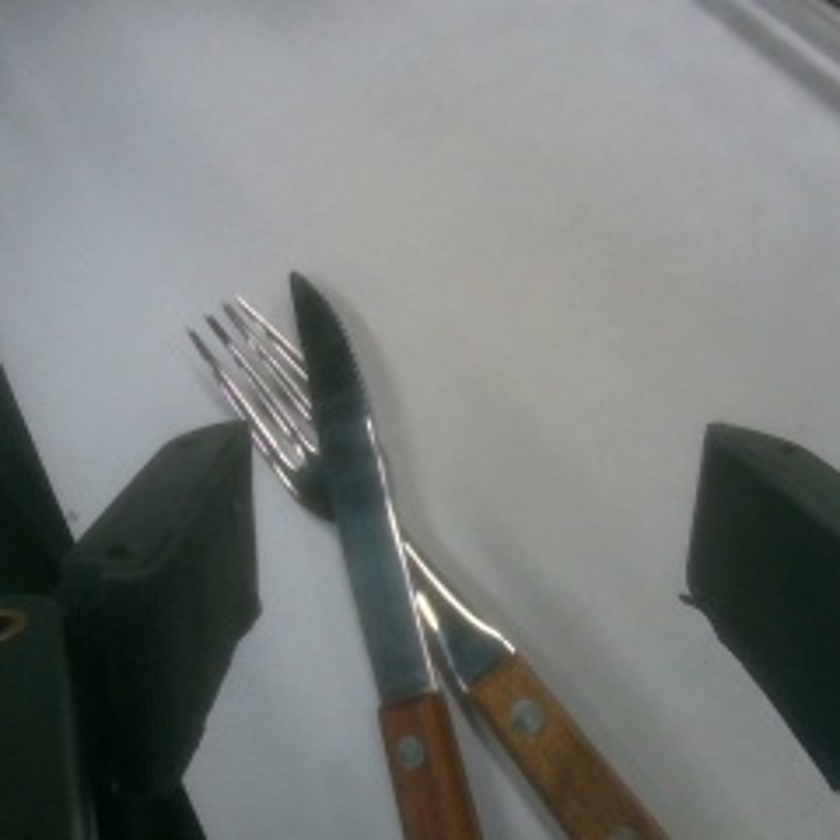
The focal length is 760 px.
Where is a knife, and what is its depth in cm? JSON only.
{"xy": [428, 778], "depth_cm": 14.4}
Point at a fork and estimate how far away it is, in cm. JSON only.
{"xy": [589, 796], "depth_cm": 13.8}
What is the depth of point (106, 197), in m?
0.228
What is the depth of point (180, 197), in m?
0.224
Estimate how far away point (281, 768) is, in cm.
16.1
